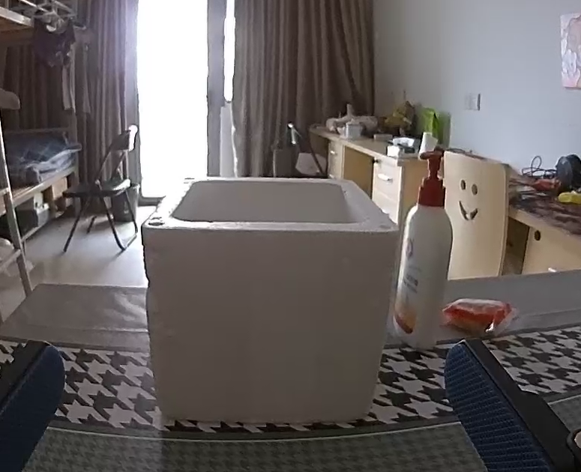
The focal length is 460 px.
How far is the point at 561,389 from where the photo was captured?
0.371 metres

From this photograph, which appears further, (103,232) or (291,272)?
(103,232)

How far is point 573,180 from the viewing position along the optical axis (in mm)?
1286

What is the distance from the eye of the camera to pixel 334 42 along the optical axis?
12.075 ft

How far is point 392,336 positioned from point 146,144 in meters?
3.713

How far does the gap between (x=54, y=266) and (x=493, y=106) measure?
8.435 ft

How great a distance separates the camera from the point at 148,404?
1.158 ft

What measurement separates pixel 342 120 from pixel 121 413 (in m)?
3.037

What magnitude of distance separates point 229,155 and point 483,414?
396.4 centimetres

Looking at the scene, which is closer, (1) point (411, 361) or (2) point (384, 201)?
(1) point (411, 361)

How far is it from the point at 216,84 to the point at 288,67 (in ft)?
2.093

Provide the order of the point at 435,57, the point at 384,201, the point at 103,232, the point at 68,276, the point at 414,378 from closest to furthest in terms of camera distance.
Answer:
the point at 414,378
the point at 384,201
the point at 68,276
the point at 435,57
the point at 103,232

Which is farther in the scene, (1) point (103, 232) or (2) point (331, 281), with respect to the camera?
(1) point (103, 232)

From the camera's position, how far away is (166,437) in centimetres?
31.8

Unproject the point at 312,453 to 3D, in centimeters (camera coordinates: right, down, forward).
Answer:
(1.9, 16.0, 31.3)

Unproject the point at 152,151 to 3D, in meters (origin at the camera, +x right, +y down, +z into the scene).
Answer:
(-1.197, -0.730, 3.850)

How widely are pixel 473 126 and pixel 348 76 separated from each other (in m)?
1.742

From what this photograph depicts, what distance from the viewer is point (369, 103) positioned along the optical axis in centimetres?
383.2

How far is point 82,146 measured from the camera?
3.472 m

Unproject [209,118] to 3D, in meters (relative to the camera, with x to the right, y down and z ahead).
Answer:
(-0.692, -1.009, 3.850)

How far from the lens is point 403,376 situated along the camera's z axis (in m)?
0.413

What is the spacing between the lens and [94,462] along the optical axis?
11.01 inches

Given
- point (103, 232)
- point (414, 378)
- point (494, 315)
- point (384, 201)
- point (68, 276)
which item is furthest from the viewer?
point (103, 232)
